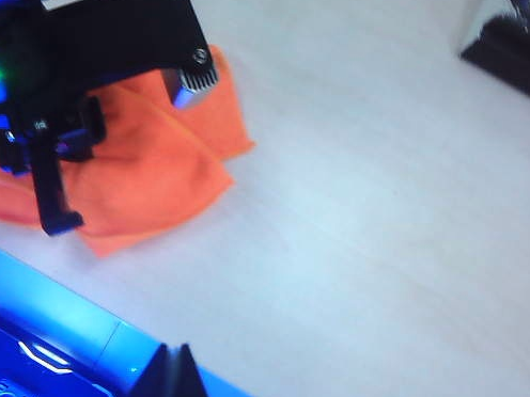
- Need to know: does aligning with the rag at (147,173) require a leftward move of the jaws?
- Yes.
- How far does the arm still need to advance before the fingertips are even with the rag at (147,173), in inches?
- Roughly 8.6 inches.
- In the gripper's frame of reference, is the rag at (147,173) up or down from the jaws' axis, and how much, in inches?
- Down: 3.9 inches.
